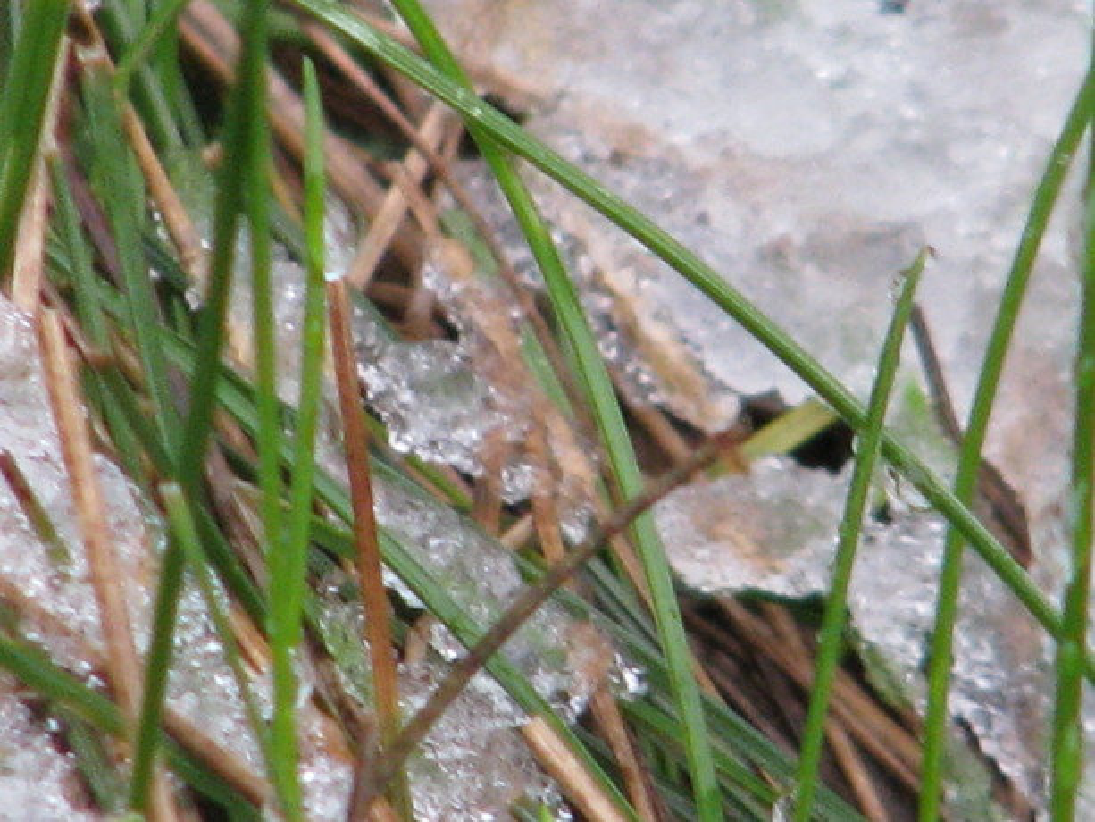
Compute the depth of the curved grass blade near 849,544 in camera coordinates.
about 164mm
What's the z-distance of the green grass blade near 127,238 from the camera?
about 186mm
